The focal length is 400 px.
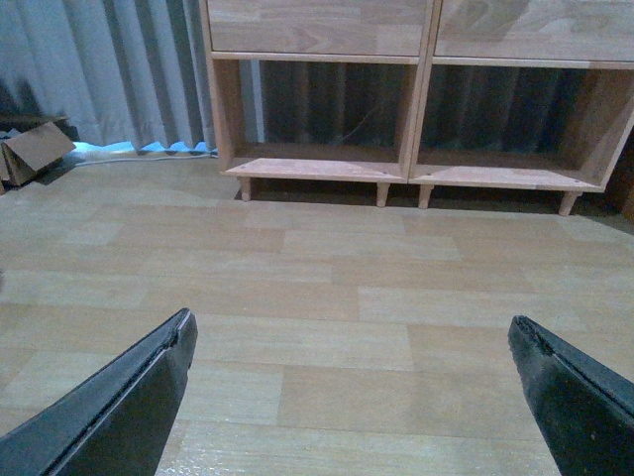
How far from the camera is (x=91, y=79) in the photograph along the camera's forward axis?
1.54 meters

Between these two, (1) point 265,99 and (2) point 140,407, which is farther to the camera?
(1) point 265,99

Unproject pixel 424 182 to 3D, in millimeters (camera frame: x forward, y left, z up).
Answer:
(1277, -349, 196)

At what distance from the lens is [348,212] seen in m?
1.26

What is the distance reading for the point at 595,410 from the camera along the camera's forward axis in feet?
0.24

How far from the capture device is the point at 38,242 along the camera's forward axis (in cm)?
107.7

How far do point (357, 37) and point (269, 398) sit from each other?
34.67 inches

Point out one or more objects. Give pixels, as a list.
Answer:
- cardboard box (35, 149)

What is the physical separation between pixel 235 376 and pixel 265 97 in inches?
43.45

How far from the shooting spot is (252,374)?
2.397 feet

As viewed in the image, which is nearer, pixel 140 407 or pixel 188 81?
pixel 140 407

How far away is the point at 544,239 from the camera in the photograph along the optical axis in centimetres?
115.1

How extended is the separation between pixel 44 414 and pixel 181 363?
0.03 meters

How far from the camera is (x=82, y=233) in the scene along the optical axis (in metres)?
1.12

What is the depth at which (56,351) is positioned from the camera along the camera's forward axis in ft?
2.51

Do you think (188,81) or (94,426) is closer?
(94,426)

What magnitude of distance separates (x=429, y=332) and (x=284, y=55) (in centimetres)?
78.6

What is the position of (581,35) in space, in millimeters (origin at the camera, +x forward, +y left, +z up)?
(980, -663, 520)
